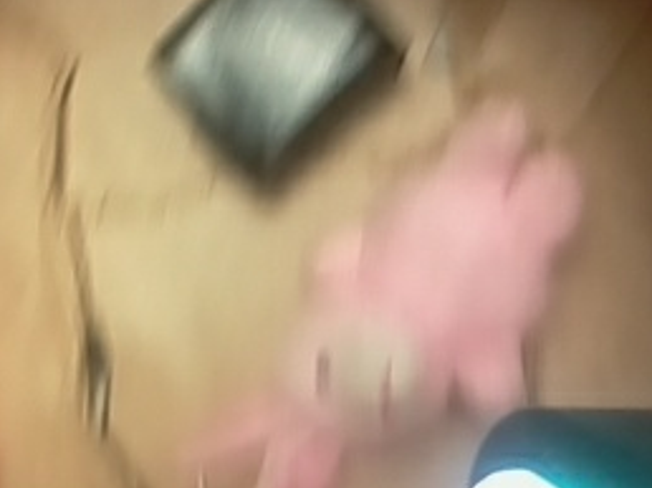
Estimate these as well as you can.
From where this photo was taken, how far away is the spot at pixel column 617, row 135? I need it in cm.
Approximately 21 cm
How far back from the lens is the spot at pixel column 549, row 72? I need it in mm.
Approximately 208 mm
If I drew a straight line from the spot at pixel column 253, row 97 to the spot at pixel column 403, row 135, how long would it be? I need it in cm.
Approximately 4 cm
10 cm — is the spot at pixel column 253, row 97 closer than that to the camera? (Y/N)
N
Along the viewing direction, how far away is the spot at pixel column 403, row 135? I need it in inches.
Approximately 8 in
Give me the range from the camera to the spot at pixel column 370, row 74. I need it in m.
Approximately 0.21 m
